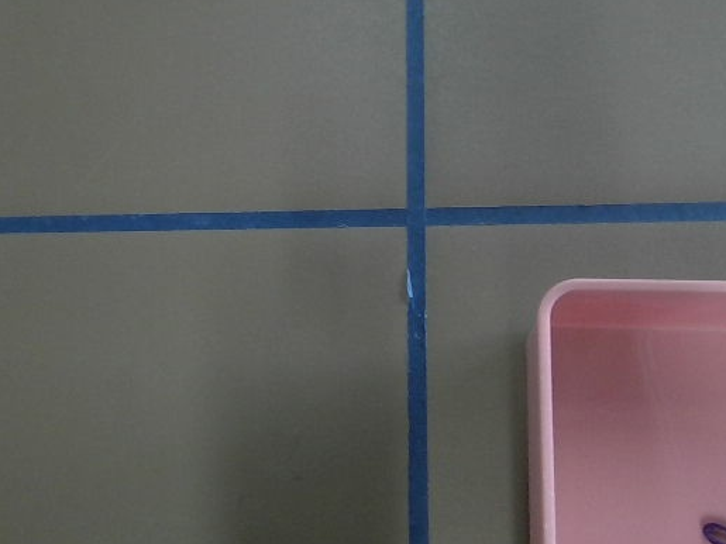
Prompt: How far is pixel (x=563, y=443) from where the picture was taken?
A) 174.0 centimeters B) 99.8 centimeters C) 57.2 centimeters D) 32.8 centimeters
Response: D

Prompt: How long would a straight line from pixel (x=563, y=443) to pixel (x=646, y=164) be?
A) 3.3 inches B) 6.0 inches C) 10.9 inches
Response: B

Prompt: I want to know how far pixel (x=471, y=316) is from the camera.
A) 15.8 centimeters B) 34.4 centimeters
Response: B

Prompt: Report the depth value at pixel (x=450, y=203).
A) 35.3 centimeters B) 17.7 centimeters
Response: A

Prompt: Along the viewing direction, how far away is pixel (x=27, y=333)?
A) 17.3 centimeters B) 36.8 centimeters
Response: B

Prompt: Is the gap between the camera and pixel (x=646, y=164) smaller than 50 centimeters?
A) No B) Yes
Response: B

